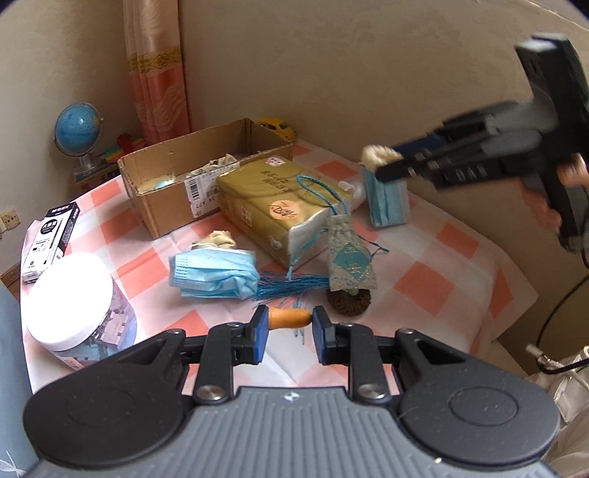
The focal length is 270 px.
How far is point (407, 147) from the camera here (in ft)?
0.763

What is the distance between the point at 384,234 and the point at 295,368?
203mm

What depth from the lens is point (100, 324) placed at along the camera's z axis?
0.565ft

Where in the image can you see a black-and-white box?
(48, 235)

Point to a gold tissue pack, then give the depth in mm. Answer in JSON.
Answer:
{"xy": [272, 198], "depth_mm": 275}

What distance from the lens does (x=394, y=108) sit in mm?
368

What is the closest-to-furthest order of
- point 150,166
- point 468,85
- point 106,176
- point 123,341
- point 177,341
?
point 177,341, point 123,341, point 468,85, point 150,166, point 106,176

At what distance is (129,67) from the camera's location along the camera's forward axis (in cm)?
69.1

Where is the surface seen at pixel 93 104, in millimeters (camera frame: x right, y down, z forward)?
(-854, -619, 834)

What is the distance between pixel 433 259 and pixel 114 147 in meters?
1.243

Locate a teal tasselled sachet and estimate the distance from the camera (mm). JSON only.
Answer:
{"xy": [350, 257], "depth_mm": 251}

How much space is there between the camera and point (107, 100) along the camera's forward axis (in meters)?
0.872

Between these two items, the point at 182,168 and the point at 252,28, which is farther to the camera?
the point at 252,28

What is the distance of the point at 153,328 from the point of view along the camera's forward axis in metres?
0.232

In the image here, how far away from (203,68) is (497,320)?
918 millimetres

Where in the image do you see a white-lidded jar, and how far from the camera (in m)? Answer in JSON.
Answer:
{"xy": [74, 294], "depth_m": 0.174}

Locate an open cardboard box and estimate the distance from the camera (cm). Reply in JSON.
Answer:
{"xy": [165, 191], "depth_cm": 28.3}

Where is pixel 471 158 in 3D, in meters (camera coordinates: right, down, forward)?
(0.111, -0.055, 0.136)

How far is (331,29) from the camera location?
0.356m

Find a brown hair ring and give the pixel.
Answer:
[348,300]

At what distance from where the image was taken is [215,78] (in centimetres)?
64.8

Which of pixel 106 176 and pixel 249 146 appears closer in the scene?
pixel 249 146

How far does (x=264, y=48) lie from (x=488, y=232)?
1.843ft
